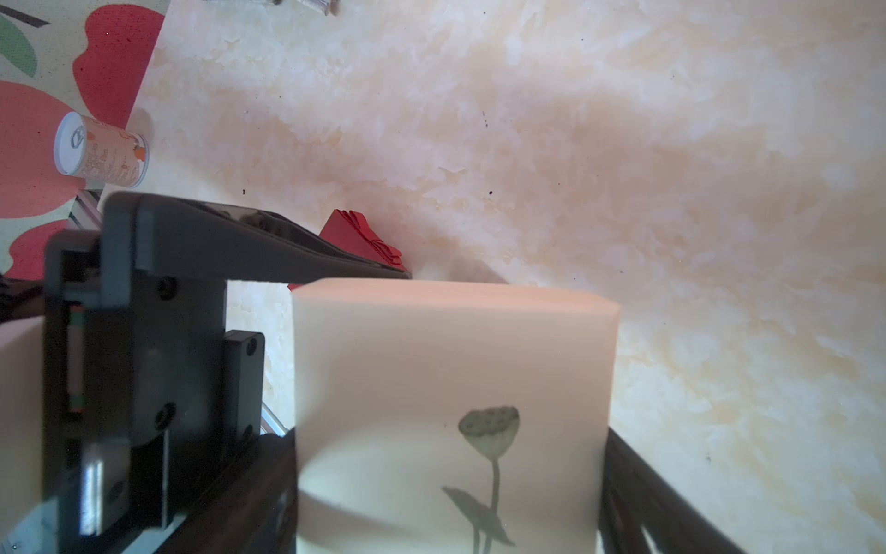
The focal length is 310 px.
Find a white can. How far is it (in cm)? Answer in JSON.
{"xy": [103, 153], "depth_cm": 39.2}
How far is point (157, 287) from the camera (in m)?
0.085
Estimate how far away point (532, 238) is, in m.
0.247
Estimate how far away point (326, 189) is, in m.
0.321
